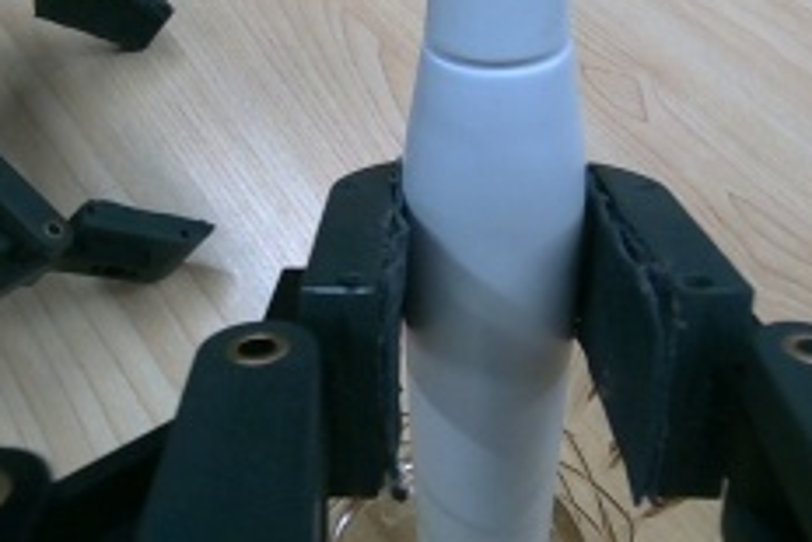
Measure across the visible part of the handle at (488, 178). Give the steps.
True span ≈ 2.0 cm
Edges: (404, 178), (582, 178)
Span in pixels = 582 − 404 = 178 px
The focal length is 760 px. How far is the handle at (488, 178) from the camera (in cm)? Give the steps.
Distance from the camera = focal length × true span / span in pixels = 760 × 2.0 / 178 = 8.5 cm
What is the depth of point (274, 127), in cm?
26.3
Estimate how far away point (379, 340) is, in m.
0.073
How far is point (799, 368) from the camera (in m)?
0.065
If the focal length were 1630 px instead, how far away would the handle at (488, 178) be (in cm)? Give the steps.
Distance from the camera = focal length × true span / span in pixels = 1630 × 2.0 / 178 = 18.3 cm
